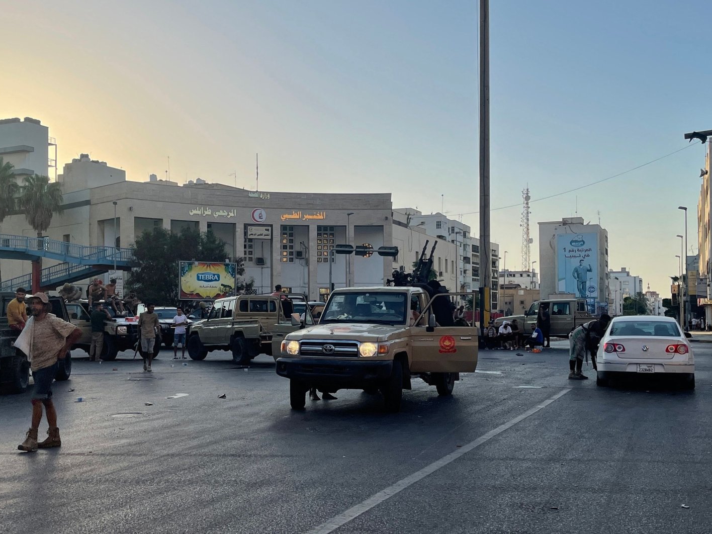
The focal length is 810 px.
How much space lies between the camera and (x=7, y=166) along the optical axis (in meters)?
73.2

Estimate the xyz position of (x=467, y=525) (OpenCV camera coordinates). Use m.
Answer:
(0.80, 1.84, 5.75)

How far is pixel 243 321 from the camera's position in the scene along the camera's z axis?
78.7ft

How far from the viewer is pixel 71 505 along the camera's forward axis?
20.8ft

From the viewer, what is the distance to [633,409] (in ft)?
41.7

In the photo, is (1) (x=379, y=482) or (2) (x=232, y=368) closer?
(1) (x=379, y=482)

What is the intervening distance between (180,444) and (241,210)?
230 ft

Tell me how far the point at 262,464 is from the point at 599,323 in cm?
1193

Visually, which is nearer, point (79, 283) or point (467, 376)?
point (467, 376)

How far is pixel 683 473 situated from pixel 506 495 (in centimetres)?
208

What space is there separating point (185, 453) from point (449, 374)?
6964 mm

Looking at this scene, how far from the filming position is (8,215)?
7686cm

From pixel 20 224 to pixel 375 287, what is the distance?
73191 mm

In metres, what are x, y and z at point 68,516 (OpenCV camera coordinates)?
(-2.14, 1.86, 5.96)

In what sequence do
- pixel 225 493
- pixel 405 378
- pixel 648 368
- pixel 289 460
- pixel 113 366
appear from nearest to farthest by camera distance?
pixel 225 493, pixel 289 460, pixel 405 378, pixel 648 368, pixel 113 366

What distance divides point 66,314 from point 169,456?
1127 cm

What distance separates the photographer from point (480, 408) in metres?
12.8

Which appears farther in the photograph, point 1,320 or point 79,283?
point 79,283

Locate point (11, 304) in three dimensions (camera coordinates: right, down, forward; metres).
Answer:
(-7.01, 0.77, 16.29)

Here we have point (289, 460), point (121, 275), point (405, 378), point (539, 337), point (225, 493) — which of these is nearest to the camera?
point (225, 493)

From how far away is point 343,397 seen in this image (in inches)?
562

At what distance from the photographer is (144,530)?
5.59m

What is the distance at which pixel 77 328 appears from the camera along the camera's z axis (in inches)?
377
